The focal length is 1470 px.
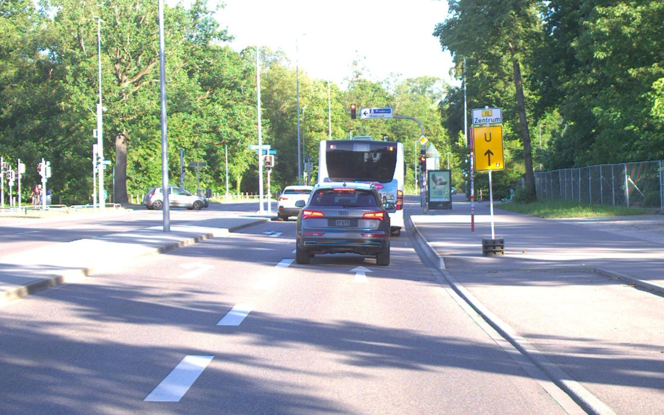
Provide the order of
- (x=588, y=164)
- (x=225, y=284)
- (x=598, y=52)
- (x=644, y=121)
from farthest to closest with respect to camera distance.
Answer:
(x=588, y=164) > (x=598, y=52) > (x=644, y=121) > (x=225, y=284)

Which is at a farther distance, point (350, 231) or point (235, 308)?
point (350, 231)

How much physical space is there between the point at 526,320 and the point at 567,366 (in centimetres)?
442

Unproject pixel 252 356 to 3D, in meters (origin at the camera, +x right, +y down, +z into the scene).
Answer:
(-0.75, 1.38, 13.71)

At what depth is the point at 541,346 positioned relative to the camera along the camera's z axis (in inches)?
583

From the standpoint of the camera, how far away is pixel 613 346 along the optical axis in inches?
564

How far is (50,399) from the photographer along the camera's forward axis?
10826mm

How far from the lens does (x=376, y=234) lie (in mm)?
28532

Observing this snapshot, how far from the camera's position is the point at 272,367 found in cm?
1281

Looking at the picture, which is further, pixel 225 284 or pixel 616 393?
pixel 225 284

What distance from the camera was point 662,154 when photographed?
5775cm

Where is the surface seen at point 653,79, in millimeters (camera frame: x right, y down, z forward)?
(13597, -5393, 62177)

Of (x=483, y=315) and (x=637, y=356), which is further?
(x=483, y=315)

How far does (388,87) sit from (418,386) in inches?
2659

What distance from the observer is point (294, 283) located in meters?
24.2

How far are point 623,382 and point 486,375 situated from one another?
1291 millimetres

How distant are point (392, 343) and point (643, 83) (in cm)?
4789

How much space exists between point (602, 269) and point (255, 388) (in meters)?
14.5

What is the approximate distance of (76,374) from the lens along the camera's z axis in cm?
1218

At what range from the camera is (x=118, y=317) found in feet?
56.9

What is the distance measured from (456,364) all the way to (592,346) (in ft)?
5.89

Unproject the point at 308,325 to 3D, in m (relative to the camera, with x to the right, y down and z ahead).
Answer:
(-0.27, 1.35, 16.85)

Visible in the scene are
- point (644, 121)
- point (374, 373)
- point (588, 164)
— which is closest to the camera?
point (374, 373)
